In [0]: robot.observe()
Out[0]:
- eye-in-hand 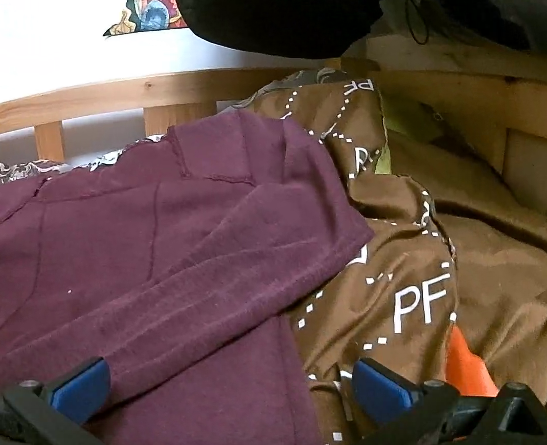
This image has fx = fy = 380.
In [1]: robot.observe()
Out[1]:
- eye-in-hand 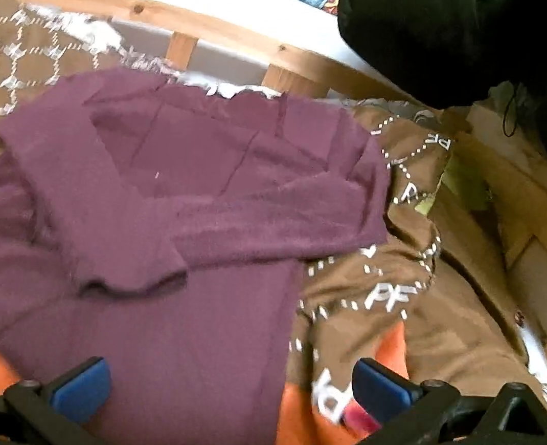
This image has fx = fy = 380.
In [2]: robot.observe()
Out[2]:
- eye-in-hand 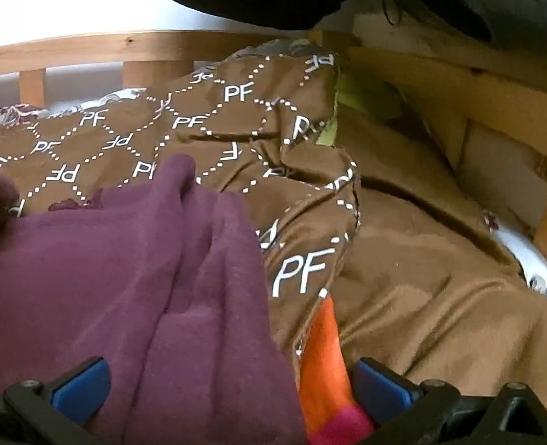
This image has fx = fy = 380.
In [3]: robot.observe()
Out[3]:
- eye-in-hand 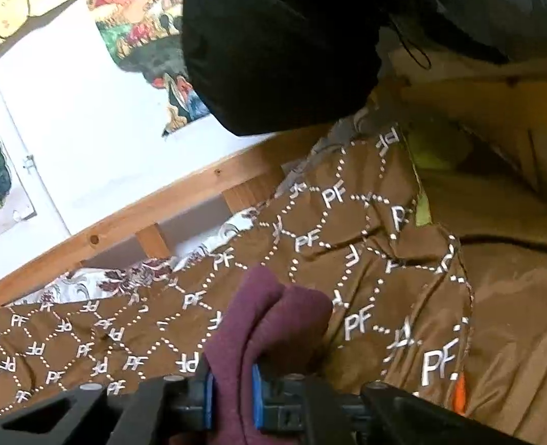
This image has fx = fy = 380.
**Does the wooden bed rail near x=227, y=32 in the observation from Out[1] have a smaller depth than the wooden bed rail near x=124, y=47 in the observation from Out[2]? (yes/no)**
No

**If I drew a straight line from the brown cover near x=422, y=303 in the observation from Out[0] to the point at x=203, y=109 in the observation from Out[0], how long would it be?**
Approximately 50.9 centimeters

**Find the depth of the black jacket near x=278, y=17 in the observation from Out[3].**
Approximately 34.9 centimeters

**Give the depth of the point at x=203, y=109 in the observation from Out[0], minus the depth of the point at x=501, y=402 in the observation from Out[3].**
42.6 centimeters

